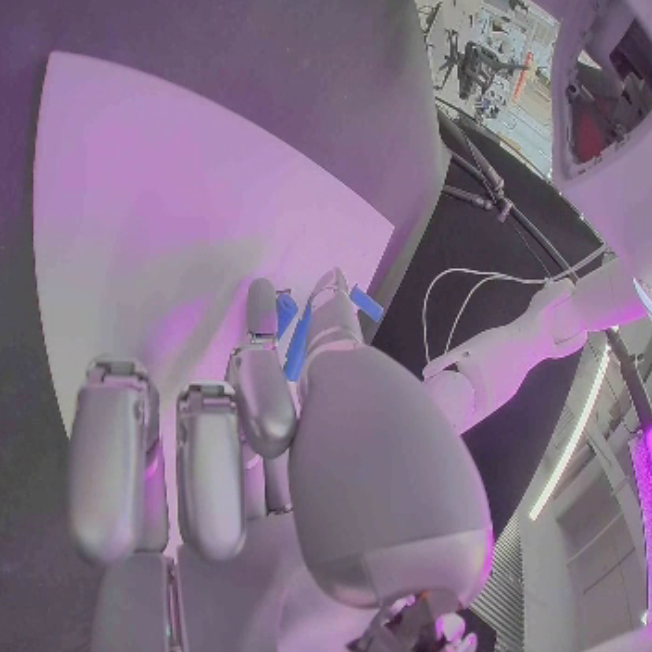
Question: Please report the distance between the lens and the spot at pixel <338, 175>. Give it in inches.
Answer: About 6.9 inches

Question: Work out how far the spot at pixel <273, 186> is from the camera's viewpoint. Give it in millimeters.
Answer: About 125 millimeters

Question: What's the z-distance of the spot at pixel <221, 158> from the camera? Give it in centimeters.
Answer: About 9.1 centimeters

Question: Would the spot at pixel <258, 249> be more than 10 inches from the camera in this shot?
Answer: No

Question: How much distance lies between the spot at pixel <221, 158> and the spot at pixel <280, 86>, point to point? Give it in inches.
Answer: About 1.7 inches

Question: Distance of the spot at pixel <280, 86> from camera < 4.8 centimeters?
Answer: No

